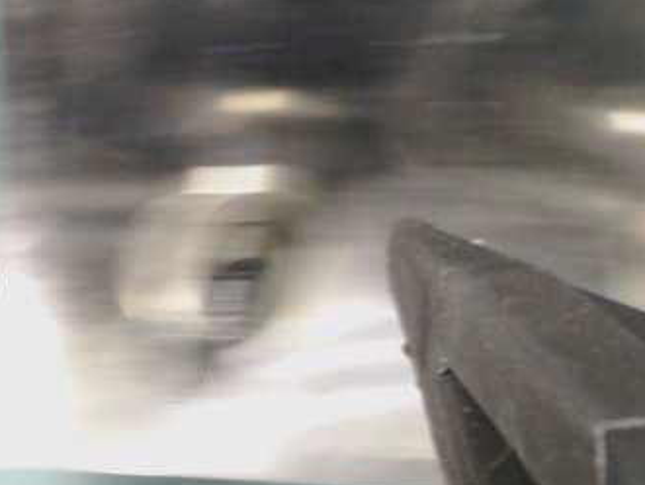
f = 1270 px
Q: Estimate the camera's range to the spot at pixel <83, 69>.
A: 0.197 m.
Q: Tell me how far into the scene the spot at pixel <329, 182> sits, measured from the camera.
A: 0.203 m.
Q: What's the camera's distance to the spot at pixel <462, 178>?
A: 0.202 m.
